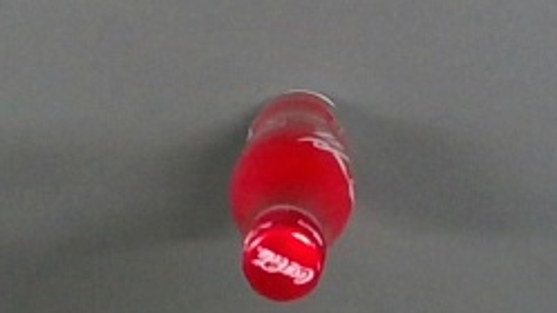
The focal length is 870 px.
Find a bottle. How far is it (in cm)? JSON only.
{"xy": [291, 188], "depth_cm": 31.9}
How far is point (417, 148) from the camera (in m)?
0.466
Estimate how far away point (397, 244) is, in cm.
47.3
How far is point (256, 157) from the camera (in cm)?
35.2
